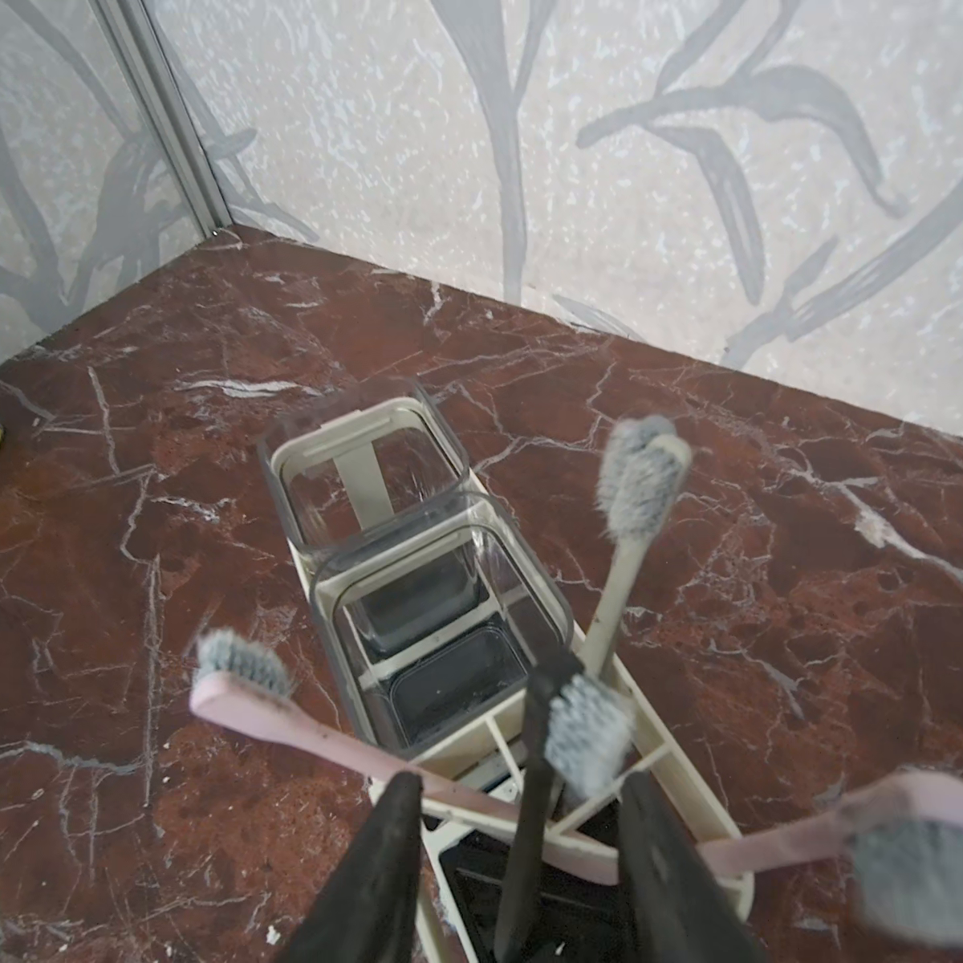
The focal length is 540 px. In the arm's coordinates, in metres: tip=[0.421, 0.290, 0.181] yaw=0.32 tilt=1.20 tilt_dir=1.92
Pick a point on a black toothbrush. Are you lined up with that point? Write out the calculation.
Black toothbrush: pixel (535, 824)
Spot straight below the gripper: (520, 805)
Offset right in the image ≈ 0.002 m
Offset up in the image ≈ -0.003 m
Image right, in the arm's axes = (cos(yaw), sin(yaw)) = (cos(0.32), sin(0.32)) = (0.949, 0.315)
Image up, in the arm's axes = (-sin(yaw), cos(yaw)) = (-0.315, 0.949)
Move = offset right × image right + offset up × image up = 0.002 × (0.949, 0.315) + (-0.003) × (-0.315, 0.949) = (0.003, -0.002) m
Goal = tip + move = (0.421, 0.290) + (0.003, -0.002) = (0.424, 0.288) m
Length of the move = √(0.003² + (-0.002)²) = 0.004 m
Lined up (within 0.02 m)? 0.004 < 0.02, so yes
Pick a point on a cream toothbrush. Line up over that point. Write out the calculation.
Cream toothbrush: pixel (627, 575)
Spot straight below the gripper: (520, 805)
Offset right in the image ≈ 0.025 m
Offset up in the image ≈ 0.047 m
Image right, in the arm's axes = (cos(yaw), sin(yaw)) = (cos(0.32), sin(0.32)) = (0.949, 0.315)
Image up, in the arm's axes = (-sin(yaw), cos(yaw)) = (-0.315, 0.949)
Move = offset right × image right + offset up × image up = 0.025 × (0.949, 0.315) + 0.047 × (-0.315, 0.949) = (0.009, 0.052) m
Goal = tip + move = (0.421, 0.290) + (0.009, 0.052) = (0.430, 0.342) m
Length of the move = √(0.009² + 0.052²) = 0.053 m
Lined up to begin with (within 0.02 m)? 0.053 ≥ 0.02, so no
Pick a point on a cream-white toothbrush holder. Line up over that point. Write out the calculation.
Cream-white toothbrush holder: pixel (347, 439)
Spot straight below the gripper: (520, 805)
Offset right in the image ≈ -0.090 m
Offset up in the image ≈ 0.167 m
Image right, in the arm's axes = (cos(yaw), sin(yaw)) = (cos(0.32), sin(0.32)) = (0.949, 0.315)
Image up, in the arm's axes = (-sin(yaw), cos(yaw)) = (-0.315, 0.949)
Move = offset right × image right + offset up × image up = -0.090 × (0.949, 0.315) + 0.167 × (-0.315, 0.949) = (-0.138, 0.130) m
Goal = tip + move = (0.421, 0.290) + (-0.138, 0.130) = (0.283, 0.420) m
Length of the move = √((-0.138)² + 0.130²) = 0.190 m
Lined up to begin with (within 0.02 m)? 0.190 ≥ 0.02, so no
